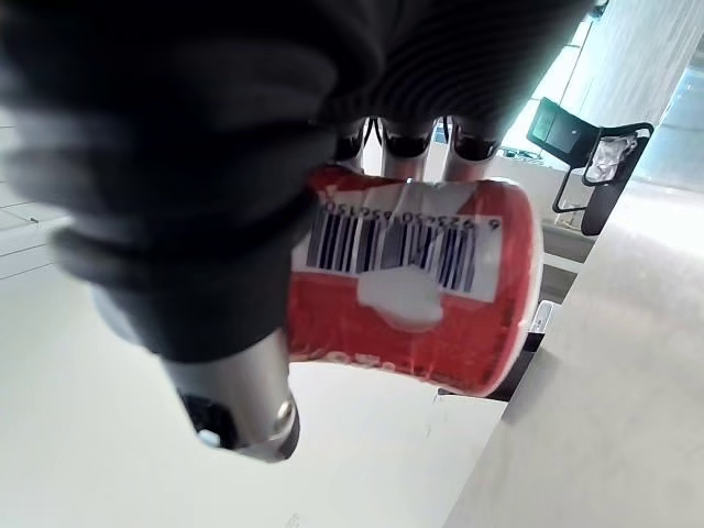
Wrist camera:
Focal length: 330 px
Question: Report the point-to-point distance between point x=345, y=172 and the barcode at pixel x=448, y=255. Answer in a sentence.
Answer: The Euclidean distance from point x=345, y=172 to the barcode at pixel x=448, y=255 measures 4.1 cm.

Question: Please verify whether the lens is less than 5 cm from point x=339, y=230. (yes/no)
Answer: no

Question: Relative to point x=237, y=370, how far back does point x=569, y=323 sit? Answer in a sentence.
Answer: Measured from the camera, point x=569, y=323 sits behind point x=237, y=370 by 45.2 cm.

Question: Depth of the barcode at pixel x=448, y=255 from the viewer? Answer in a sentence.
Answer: Along the camera's viewing axis, the barcode at pixel x=448, y=255 is 8.7 cm out.

